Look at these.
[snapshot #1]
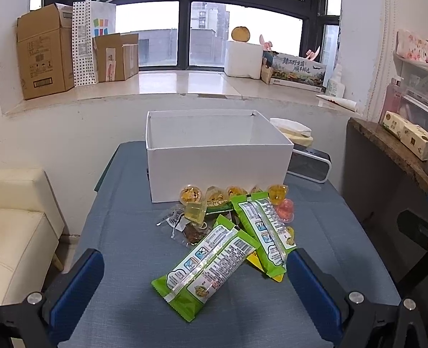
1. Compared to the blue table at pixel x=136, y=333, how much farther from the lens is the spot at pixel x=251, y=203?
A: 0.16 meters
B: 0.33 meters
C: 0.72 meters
A
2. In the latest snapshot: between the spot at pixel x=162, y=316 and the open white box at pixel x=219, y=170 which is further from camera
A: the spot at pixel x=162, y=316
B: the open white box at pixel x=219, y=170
B
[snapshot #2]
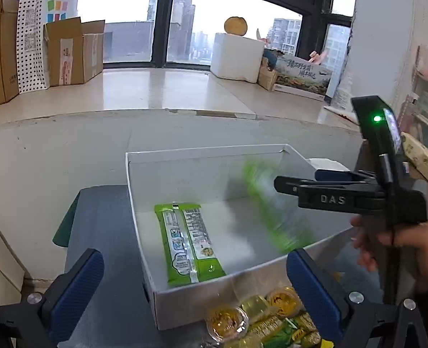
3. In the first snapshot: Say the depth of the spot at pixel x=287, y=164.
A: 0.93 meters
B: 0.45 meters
B
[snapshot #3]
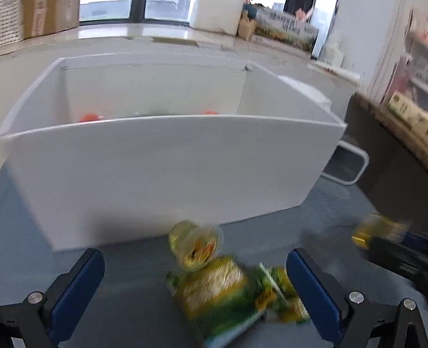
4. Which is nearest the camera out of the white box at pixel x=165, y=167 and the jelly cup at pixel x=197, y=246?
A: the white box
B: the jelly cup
A
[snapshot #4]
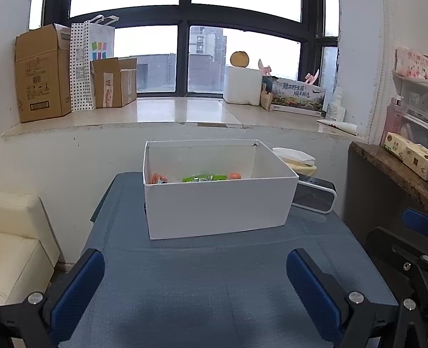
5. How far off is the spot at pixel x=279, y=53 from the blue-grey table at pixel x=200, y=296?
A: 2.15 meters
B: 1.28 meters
B
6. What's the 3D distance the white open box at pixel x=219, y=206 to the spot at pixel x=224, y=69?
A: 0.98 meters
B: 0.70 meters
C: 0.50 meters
A
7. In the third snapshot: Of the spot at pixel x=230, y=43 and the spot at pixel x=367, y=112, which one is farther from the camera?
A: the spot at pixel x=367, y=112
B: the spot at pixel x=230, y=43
A
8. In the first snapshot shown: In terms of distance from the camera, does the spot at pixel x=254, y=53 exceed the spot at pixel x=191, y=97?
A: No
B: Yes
B
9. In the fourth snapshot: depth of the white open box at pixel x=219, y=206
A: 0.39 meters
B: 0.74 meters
A
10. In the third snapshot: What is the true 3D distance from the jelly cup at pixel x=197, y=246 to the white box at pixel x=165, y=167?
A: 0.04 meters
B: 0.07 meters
B
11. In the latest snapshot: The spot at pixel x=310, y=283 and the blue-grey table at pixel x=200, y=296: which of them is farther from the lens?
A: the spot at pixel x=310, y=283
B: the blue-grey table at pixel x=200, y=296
B
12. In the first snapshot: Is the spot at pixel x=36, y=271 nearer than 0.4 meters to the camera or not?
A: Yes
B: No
B
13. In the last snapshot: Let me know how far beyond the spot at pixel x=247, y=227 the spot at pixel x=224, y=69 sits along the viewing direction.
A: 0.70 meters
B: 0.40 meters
A
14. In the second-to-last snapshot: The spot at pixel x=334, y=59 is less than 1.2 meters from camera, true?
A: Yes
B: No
A
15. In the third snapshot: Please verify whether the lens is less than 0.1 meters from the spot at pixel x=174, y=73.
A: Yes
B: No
B
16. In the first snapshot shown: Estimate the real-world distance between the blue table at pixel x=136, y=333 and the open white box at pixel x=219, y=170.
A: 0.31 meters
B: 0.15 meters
A
